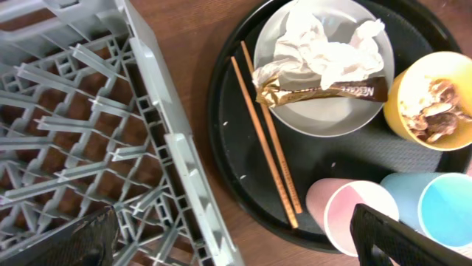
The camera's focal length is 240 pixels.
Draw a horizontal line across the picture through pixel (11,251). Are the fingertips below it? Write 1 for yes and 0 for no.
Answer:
0.
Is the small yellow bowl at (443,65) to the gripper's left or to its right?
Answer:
Hmm, right.
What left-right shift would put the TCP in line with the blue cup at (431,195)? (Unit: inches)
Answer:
It's 9.4in right.
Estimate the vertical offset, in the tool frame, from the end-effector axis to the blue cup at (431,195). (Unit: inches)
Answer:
The TCP, moving up or down in the tool frame to center on the blue cup at (431,195), needs to go 4.8in down.
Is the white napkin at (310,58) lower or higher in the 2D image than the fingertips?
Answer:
In the 2D image, the white napkin at (310,58) appears higher than the fingertips.
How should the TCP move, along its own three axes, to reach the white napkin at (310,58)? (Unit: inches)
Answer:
Move the gripper 3.3in right, 1.2in up and 8.3in forward.
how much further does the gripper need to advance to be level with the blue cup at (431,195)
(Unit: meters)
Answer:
About 0.156m.
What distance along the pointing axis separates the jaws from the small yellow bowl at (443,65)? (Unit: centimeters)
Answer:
Around 24.0cm forward.
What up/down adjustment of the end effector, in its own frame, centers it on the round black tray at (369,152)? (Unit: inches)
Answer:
The gripper should go 3.8in down.
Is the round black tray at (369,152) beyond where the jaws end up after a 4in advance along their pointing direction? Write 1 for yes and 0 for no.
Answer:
1
